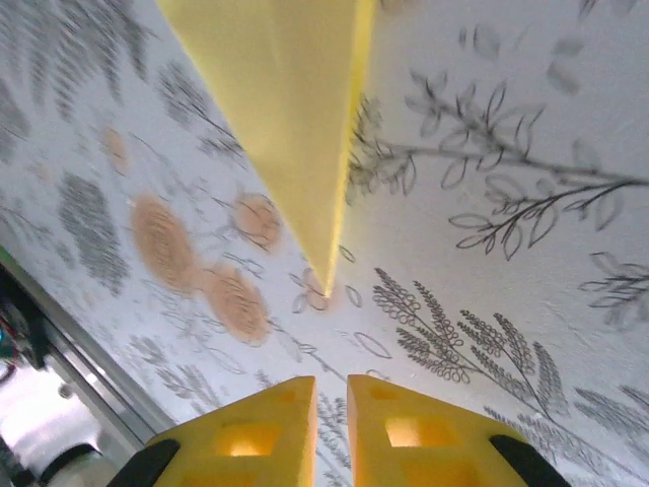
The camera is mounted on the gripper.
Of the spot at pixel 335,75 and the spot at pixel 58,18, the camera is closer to the spot at pixel 335,75.
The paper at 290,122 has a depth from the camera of 9.7 centimetres.
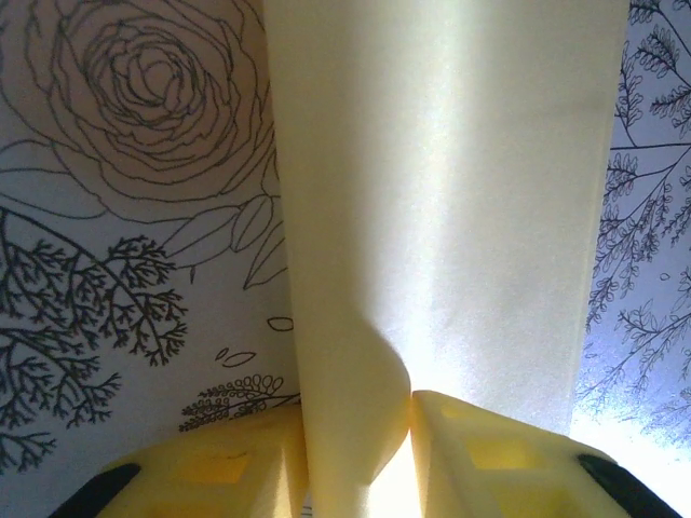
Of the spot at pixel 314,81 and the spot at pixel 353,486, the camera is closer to the spot at pixel 314,81.
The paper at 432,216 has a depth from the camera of 8.7 centimetres.
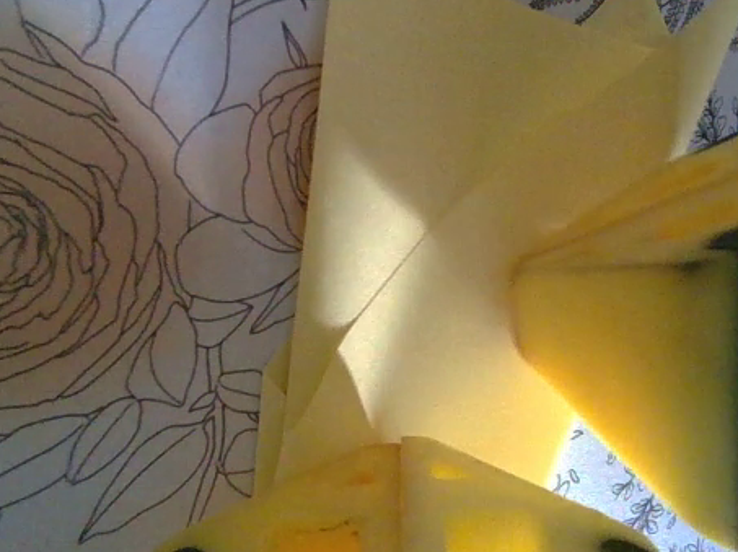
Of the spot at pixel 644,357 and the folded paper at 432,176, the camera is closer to the spot at pixel 644,357.
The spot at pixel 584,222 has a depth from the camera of 9.8 centimetres.
